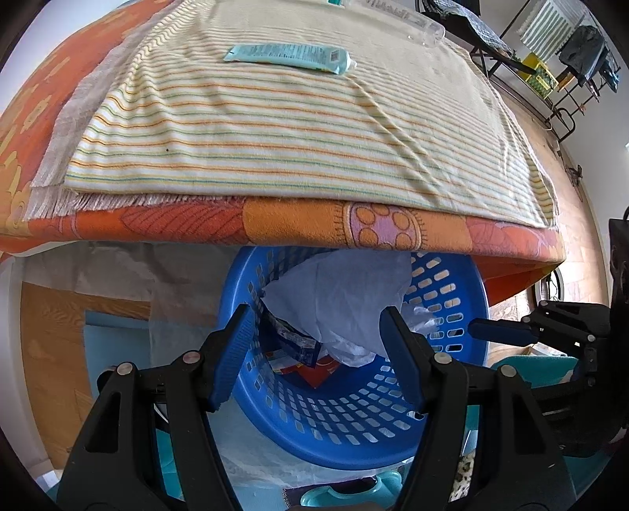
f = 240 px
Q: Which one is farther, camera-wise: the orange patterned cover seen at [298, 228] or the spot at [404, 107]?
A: As for the orange patterned cover seen at [298, 228] and the spot at [404, 107], the farther away is the spot at [404, 107].
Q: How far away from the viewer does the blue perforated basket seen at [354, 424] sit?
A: The blue perforated basket seen at [354, 424] has a depth from the camera of 20.8 centimetres.
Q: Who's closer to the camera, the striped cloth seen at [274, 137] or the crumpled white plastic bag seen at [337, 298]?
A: Between the striped cloth seen at [274, 137] and the crumpled white plastic bag seen at [337, 298], the one more in the foreground is the striped cloth.
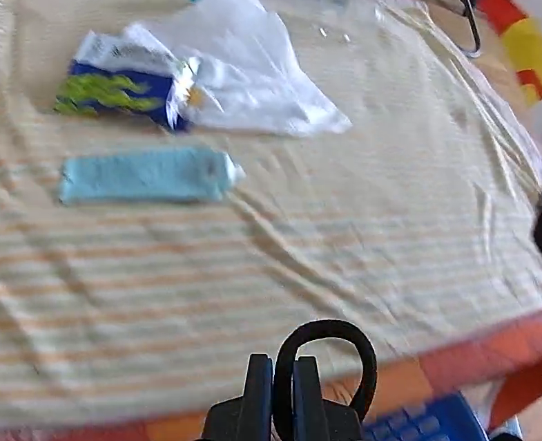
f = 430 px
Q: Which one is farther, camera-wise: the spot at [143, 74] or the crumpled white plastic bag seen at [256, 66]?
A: As for the spot at [143, 74] and the crumpled white plastic bag seen at [256, 66], the farther away is the crumpled white plastic bag seen at [256, 66].
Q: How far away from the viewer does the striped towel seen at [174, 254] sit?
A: The striped towel seen at [174, 254] has a depth from the camera of 22.7 centimetres.
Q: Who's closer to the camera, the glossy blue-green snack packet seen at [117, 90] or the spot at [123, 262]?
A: Between the glossy blue-green snack packet seen at [117, 90] and the spot at [123, 262], the one more in the foreground is the spot at [123, 262].
